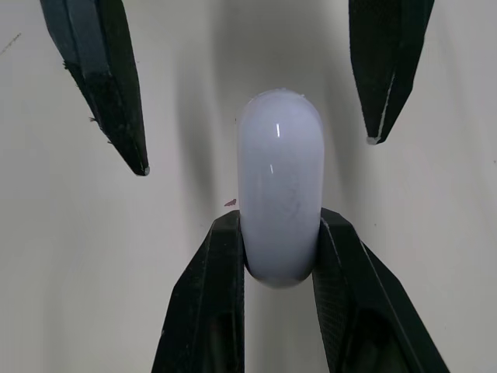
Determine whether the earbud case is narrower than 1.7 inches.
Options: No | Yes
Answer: Yes
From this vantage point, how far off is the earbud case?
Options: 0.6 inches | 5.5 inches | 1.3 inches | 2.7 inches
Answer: 2.7 inches
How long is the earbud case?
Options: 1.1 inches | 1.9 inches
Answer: 1.9 inches
